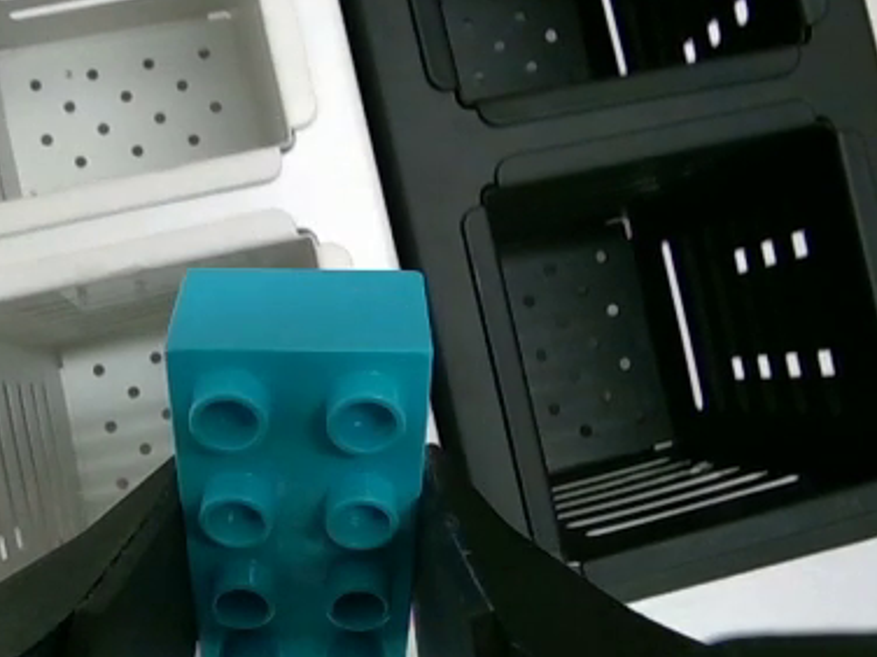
Question: Compared to the black container at (x=633, y=126), which way vertically is the white container at (x=59, y=5) in the image, down or up?
[1] up [2] down
Answer: [1]

Question: Which sideways direction should the gripper take to stay clear of the white container at (x=59, y=5)?
[1] left [2] right
Answer: [2]

Question: Moving right, would the gripper be retreating from the black container at (x=633, y=126)?
[1] Yes [2] No
Answer: [2]

Question: So in this shot, is the black container at (x=633, y=126) right or left of the teal eight-stud brick at (x=297, y=364)?
[1] right [2] left
Answer: [1]

